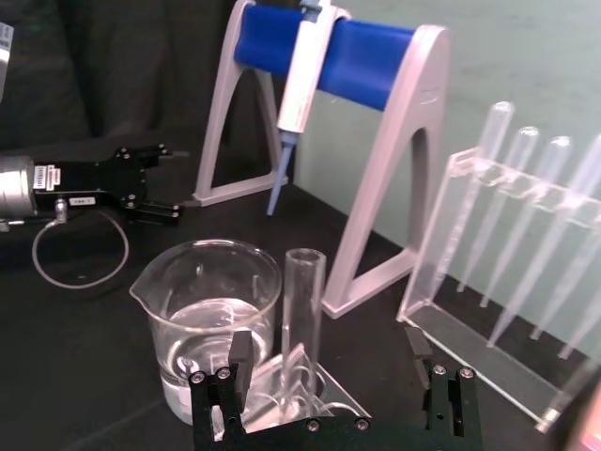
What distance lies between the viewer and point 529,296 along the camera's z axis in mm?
729

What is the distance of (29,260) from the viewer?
424mm

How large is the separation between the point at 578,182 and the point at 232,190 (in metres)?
0.465

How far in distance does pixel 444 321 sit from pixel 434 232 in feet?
0.373

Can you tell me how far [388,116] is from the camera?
0.316 m

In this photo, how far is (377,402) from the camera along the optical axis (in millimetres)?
313

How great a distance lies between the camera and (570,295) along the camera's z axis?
66.0 cm

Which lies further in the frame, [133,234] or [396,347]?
[133,234]

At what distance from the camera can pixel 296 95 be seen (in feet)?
1.214

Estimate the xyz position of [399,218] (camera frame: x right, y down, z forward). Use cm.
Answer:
(25.0, -1.9, 92.9)

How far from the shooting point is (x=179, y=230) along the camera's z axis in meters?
0.509

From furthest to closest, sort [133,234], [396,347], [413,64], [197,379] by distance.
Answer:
1. [133,234]
2. [396,347]
3. [413,64]
4. [197,379]

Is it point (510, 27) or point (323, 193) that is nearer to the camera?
point (510, 27)

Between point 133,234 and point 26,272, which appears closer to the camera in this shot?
point 26,272

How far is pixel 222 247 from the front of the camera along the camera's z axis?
0.966 feet

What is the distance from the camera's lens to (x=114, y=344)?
34.4cm

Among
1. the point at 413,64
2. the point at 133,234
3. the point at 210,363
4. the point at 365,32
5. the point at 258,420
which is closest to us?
the point at 210,363

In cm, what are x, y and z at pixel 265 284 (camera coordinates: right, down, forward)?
(-2.7, 4.6, 29.3)

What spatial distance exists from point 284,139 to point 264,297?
176 millimetres

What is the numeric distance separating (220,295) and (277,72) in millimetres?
266

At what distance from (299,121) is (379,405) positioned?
10.96 inches

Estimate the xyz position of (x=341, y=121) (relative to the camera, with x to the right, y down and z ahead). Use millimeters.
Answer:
(104, -262, 928)

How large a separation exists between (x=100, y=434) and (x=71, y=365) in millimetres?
75
